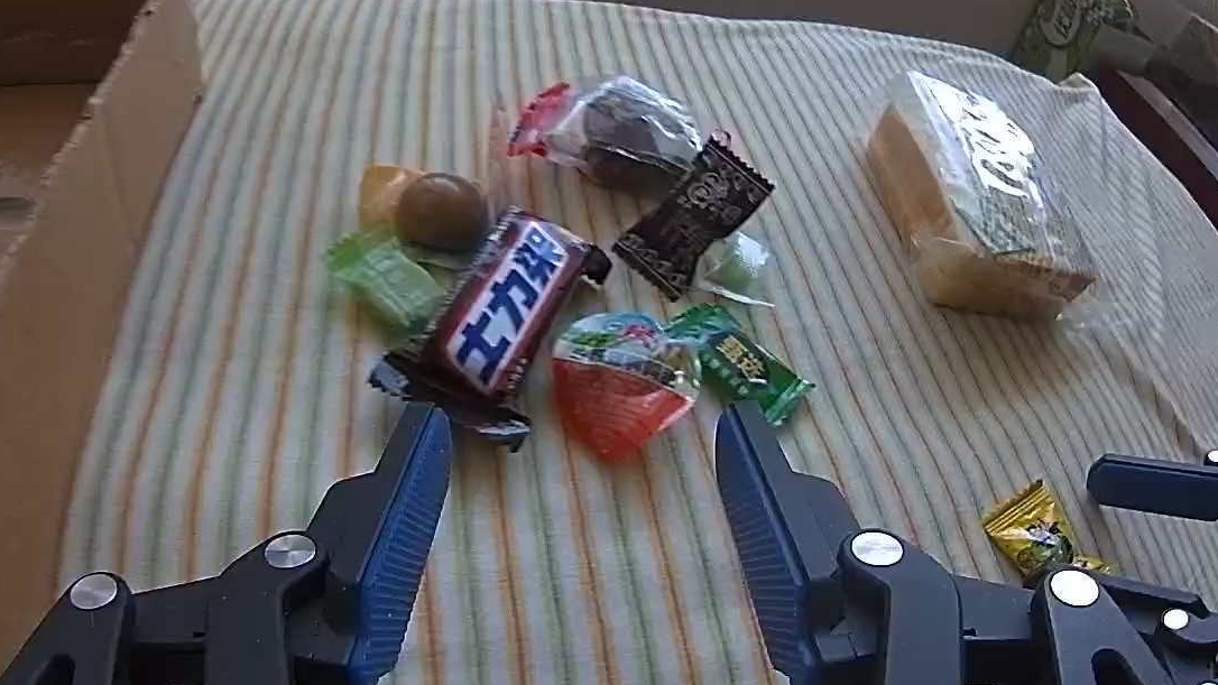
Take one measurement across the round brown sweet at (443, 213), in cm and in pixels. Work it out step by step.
True span: about 2.4 cm
Endpoints: (435, 249), (453, 173)
Span in the image = sqrt((453 - 435)^2 + (249 - 173)^2) = 78 px
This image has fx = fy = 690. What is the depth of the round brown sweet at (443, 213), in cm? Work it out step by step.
Distance = focal length * true span / span in the image = 690 * 2.4 / 78 = 21.2 cm
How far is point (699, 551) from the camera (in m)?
0.157
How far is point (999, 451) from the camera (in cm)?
19.3
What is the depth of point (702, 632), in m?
0.142
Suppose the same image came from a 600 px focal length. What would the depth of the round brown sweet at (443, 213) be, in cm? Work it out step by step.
Distance = focal length * true span / span in the image = 600 * 2.4 / 78 = 18.5 cm
